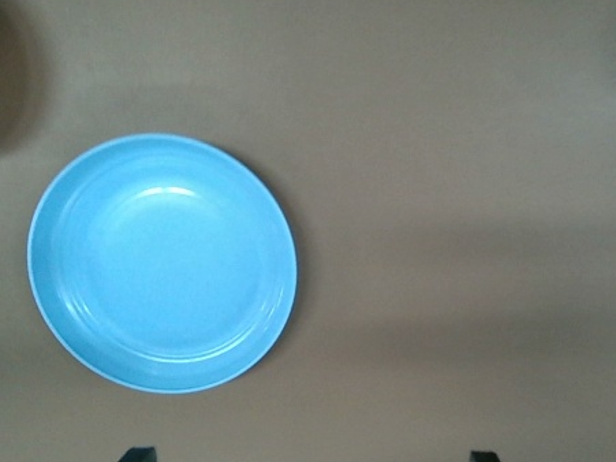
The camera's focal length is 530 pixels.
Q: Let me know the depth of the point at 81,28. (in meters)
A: 0.406 meters.
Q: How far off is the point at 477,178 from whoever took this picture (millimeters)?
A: 410 millimeters.
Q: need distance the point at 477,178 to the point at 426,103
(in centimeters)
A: 7.0 centimeters.
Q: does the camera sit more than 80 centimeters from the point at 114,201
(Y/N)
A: N.
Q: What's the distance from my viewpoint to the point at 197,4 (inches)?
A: 15.8 inches.
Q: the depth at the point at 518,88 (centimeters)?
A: 40.0 centimeters.
